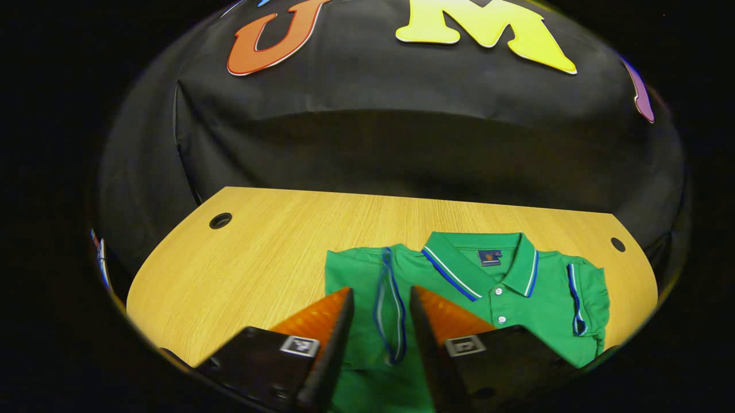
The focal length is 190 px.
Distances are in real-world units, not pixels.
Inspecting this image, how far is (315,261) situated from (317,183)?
19.8cm

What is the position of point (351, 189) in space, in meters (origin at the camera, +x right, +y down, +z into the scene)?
(-0.029, -0.042, 0.342)

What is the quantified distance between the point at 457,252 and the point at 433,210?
10.1 cm

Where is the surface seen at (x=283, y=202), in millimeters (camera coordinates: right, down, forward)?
(-146, -14, 300)

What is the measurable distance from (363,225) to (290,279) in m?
0.13

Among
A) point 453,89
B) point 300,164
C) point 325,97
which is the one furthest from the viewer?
point 300,164

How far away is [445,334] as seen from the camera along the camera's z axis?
0.07 m

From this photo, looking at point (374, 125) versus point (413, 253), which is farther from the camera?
point (374, 125)

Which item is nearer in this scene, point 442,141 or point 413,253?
point 413,253

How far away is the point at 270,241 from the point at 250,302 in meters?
0.10

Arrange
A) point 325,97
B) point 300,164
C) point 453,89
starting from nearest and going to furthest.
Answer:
point 453,89, point 325,97, point 300,164

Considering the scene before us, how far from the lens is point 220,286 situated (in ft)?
0.49

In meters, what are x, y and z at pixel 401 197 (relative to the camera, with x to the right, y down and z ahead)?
(0.059, -0.022, 0.306)

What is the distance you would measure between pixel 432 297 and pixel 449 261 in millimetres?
84

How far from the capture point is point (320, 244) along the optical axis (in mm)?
220

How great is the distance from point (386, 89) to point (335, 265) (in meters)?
0.29

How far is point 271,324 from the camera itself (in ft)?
0.41

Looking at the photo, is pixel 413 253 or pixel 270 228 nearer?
pixel 413 253

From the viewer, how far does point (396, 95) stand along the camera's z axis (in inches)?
8.98

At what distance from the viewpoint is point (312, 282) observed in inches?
6.84

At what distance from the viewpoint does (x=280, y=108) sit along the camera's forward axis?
0.853 ft

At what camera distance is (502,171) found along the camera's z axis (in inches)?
10.14

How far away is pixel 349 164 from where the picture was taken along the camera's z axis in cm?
31.4
